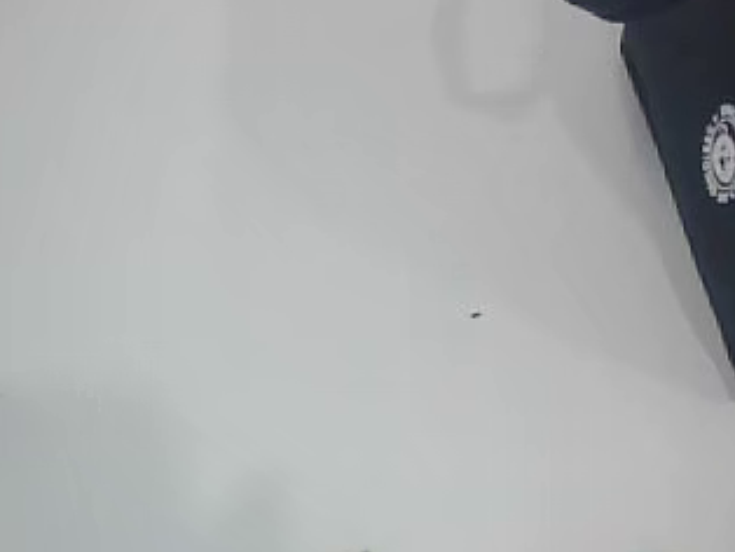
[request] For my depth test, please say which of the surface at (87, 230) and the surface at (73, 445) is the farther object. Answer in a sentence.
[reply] Of the surface at (87, 230) and the surface at (73, 445), the one sitting further away is the surface at (87, 230).
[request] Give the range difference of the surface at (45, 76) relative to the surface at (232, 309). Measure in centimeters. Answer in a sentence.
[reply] From the viewpoint, the surface at (45, 76) is farther than the surface at (232, 309) by approximately 10.8 cm.
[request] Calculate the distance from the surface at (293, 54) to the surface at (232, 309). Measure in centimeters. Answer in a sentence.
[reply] The straight-line distance between the surface at (293, 54) and the surface at (232, 309) is 15.5 cm.
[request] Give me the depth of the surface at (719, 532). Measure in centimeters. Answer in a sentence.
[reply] From the lens, the surface at (719, 532) is about 36.9 cm away.
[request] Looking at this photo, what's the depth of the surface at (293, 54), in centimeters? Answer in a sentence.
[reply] The surface at (293, 54) appears at a camera distance of 55.7 cm.
